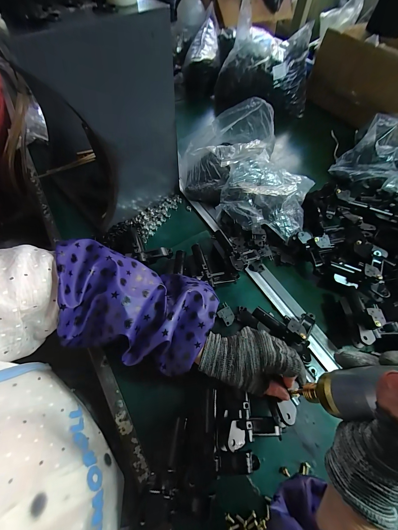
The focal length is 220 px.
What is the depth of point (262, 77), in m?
0.610
